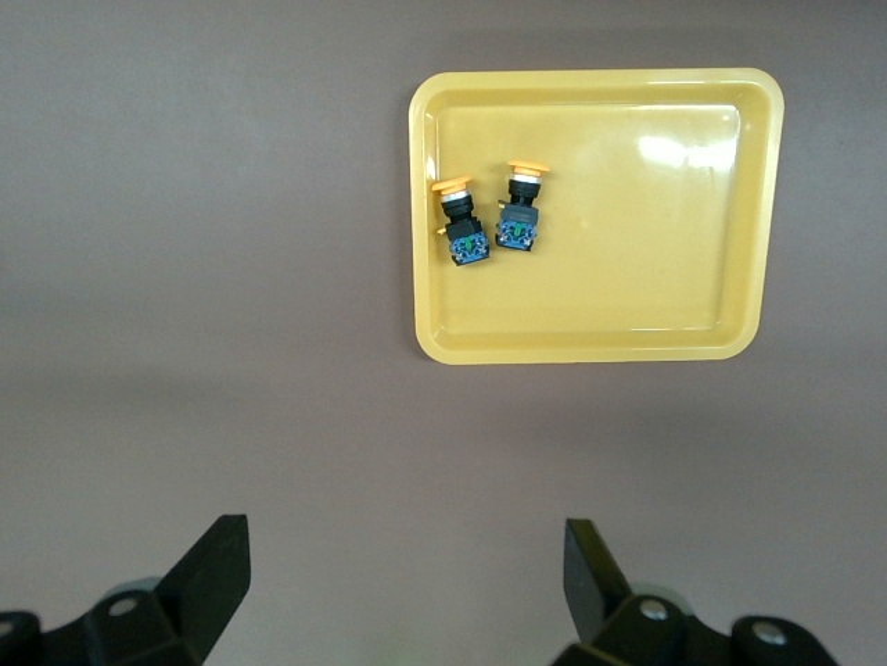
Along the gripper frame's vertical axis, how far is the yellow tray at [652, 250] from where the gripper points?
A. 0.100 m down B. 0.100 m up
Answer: B
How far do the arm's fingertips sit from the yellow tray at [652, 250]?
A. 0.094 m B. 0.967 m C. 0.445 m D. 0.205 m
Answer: C
